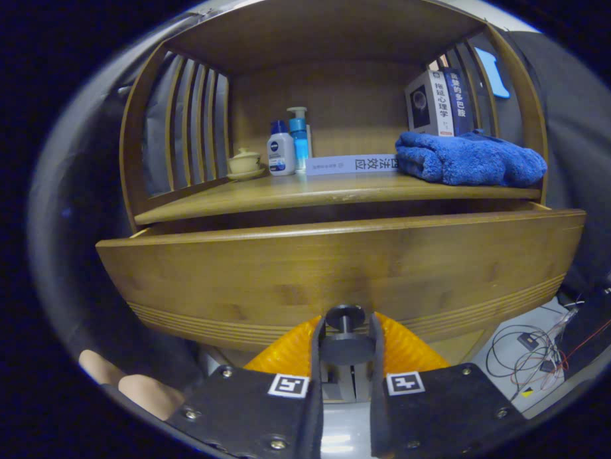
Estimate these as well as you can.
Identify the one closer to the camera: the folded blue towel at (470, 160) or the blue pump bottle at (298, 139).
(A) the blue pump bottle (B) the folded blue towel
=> B
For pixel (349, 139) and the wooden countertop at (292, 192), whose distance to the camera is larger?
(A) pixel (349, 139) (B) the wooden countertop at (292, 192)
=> A
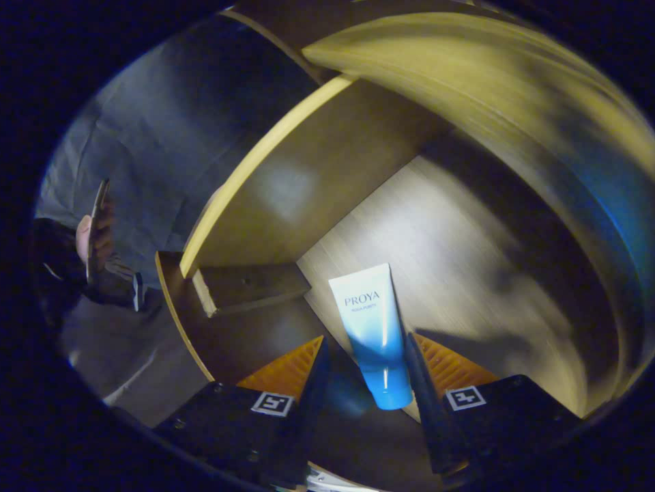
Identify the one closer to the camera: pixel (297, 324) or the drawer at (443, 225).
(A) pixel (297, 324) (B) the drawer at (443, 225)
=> B
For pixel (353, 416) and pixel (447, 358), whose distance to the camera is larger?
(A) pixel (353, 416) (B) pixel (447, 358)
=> A
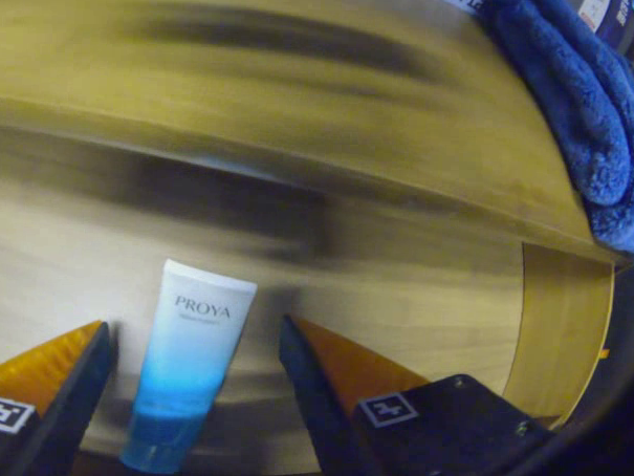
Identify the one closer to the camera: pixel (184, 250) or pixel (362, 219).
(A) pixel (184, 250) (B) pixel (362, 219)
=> A
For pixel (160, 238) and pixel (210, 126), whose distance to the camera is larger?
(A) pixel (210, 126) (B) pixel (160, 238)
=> B
